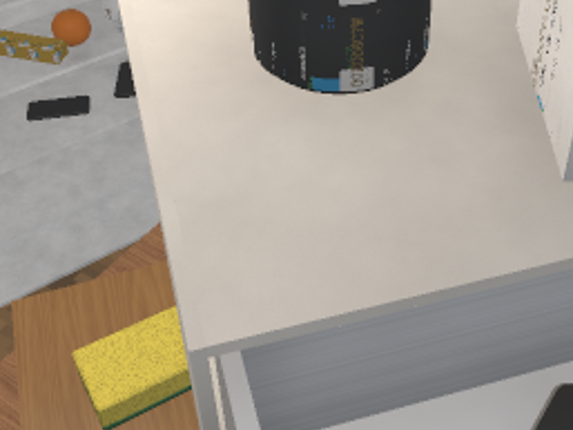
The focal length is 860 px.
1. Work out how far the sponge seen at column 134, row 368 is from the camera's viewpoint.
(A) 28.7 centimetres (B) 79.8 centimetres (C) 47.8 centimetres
B
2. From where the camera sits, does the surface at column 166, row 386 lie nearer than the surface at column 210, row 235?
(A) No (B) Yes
A
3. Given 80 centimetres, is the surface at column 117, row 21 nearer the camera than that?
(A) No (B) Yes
A
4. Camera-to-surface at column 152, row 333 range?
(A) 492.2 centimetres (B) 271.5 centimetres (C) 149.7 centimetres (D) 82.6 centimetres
D
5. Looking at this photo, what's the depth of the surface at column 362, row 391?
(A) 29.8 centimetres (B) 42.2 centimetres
B
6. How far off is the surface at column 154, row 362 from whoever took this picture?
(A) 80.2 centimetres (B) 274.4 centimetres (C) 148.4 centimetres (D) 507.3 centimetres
A
